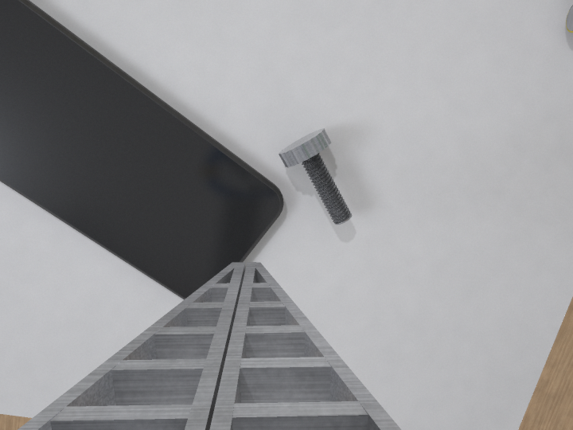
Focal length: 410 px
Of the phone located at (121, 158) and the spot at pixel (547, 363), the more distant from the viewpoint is the spot at pixel (547, 363).
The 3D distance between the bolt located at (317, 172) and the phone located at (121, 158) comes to 3.6 inches.
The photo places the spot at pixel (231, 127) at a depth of 7.8 inches.
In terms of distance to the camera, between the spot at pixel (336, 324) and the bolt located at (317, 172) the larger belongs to the spot at pixel (336, 324).
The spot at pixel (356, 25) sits 7.5 inches from the camera.
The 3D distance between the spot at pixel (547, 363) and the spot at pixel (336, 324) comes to 54.7 inches.
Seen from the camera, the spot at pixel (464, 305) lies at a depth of 9.0 inches.
